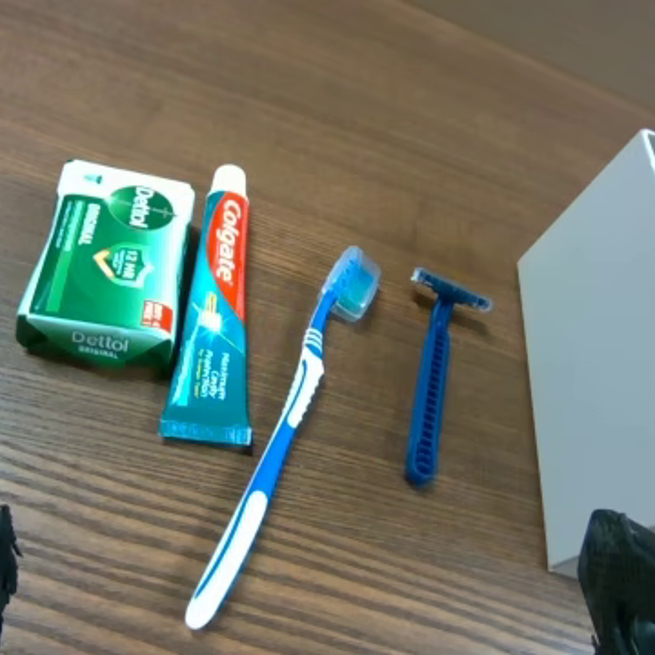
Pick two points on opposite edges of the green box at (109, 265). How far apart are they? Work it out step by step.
Real span ≈ 5.2 cm
Edges: (42, 254), (180, 278)
Span in pixels = √((180 - 42)² + (278 - 254)²) = 140 px
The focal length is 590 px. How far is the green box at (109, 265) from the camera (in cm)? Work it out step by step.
Distance = focal length × real span / span in pixels = 590 × 5.2 / 140 = 21.9 cm
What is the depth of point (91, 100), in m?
0.318
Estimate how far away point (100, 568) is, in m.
0.189
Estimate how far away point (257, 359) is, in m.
0.256
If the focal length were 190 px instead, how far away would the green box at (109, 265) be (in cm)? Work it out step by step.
Distance = focal length × real span / span in pixels = 190 × 5.2 / 140 = 7.1 cm
